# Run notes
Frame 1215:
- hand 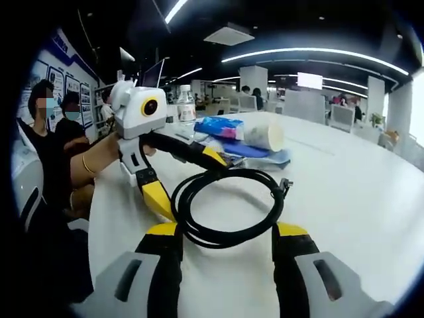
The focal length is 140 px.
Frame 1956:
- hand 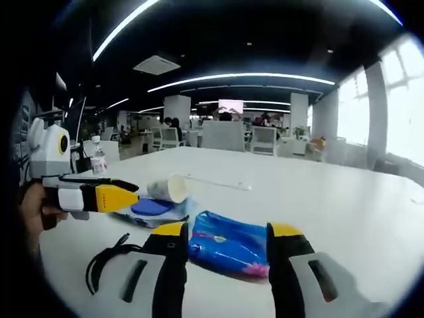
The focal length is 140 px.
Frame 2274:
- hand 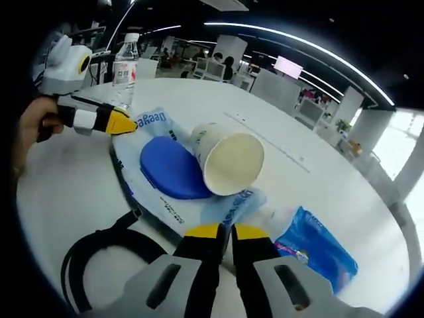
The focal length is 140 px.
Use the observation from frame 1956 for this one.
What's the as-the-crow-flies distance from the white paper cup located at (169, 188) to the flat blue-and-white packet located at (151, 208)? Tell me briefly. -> About 6.4 cm, straight-line.
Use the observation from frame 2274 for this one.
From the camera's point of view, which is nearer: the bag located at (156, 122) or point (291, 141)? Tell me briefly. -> Going with the bag located at (156, 122).
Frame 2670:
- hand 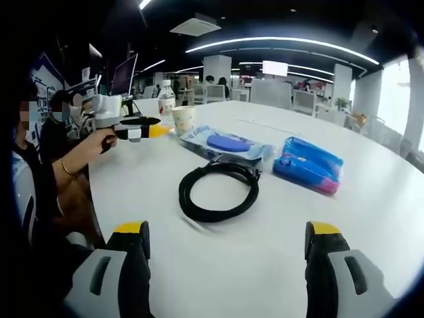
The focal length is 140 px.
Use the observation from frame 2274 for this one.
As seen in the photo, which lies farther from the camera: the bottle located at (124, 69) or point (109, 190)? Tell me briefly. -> I'd go with the bottle located at (124, 69).
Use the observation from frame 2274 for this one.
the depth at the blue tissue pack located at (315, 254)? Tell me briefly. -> Close to 9.9 cm.
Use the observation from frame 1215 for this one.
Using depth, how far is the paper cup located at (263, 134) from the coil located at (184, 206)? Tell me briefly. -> Around 23.2 cm, point to point.
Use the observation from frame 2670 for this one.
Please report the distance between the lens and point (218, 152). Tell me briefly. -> Its depth is about 28.0 cm.
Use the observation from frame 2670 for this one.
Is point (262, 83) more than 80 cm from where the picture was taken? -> Yep
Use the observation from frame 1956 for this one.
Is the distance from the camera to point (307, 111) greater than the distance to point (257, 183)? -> Yep
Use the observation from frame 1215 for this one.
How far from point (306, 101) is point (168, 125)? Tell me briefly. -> Somewhere around 149.5 cm.
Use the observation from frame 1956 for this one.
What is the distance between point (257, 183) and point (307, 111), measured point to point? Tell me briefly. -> approx 565.4 cm
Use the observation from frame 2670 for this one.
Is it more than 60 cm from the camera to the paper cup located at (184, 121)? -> Nope
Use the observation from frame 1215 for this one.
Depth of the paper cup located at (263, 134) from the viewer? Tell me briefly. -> I'd estimate 29.7 cm.
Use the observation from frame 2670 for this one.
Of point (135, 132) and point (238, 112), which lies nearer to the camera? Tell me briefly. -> Looks like point (135, 132).
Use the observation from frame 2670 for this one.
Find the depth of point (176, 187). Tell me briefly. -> 21.8 cm from the camera.
